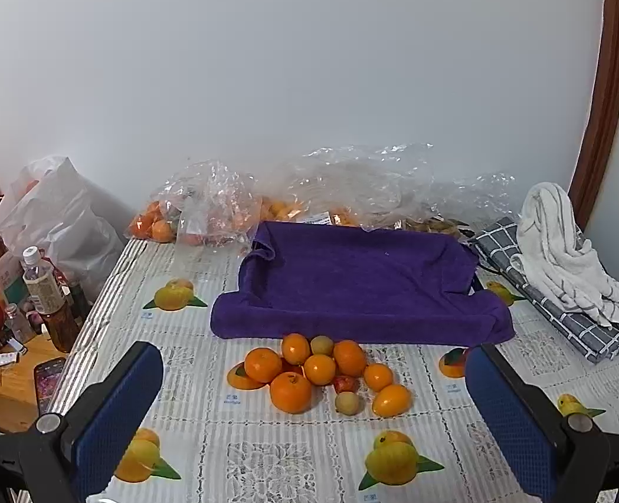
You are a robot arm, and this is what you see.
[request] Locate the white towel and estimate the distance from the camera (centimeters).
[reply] <566, 255>, 46.8 centimeters
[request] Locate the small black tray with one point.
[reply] I can't spot any small black tray.
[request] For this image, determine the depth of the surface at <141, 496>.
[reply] 24.3 centimeters
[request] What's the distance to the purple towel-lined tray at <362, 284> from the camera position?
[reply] 52.2 centimeters
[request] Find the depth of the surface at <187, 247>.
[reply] 56.9 centimeters
